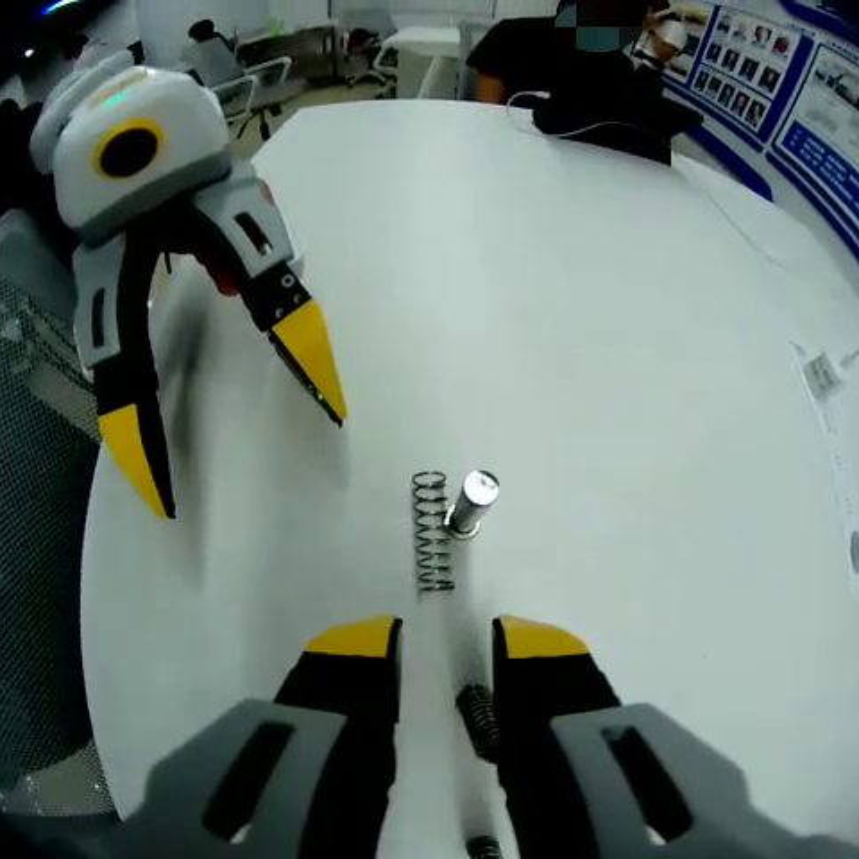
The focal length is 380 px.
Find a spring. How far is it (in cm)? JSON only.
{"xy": [428, 484], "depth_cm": 17.3}
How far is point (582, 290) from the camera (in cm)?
23.6
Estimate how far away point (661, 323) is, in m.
0.233
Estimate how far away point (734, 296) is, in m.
0.267
